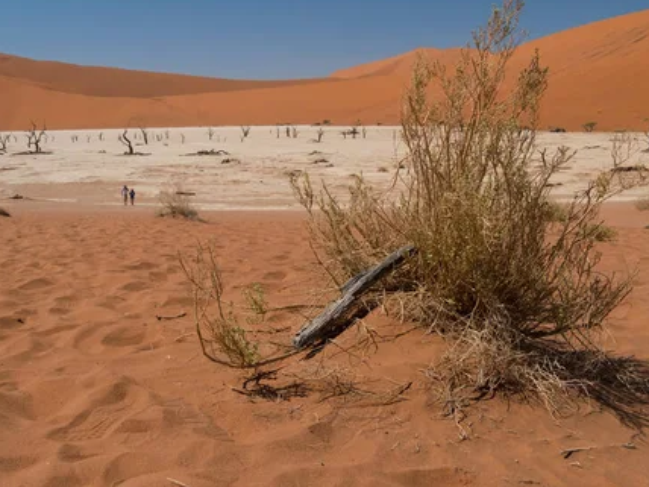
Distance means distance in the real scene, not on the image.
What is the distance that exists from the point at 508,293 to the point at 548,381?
0.47 metres

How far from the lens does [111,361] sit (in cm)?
330

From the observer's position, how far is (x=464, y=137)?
313 cm

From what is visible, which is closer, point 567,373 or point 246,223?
point 567,373

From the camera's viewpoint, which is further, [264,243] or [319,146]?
[319,146]

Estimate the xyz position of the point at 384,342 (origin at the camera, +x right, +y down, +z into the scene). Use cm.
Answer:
(32, 52, 323)

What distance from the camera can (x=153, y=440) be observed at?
8.00 feet

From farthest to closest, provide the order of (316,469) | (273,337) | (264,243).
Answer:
(264,243) → (273,337) → (316,469)

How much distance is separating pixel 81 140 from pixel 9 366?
3343 centimetres

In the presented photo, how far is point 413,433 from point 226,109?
60.6 m

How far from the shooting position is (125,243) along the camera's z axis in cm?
688

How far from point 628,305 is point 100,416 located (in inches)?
155

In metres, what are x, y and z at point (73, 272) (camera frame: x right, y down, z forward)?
(-2.25, 0.26, 5.28)

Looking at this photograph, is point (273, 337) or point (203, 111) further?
point (203, 111)

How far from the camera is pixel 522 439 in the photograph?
252 cm

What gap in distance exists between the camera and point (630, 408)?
113 inches

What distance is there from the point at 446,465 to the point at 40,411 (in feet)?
5.96

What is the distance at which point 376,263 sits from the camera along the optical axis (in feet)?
11.3

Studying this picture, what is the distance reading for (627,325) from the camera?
4.26 m

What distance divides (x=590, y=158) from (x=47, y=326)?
19.6 metres

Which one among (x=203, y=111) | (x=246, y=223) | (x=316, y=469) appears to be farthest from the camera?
(x=203, y=111)

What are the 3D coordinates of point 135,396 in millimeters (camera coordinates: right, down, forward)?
(-892, 720, 2826)

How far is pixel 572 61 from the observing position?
54545mm
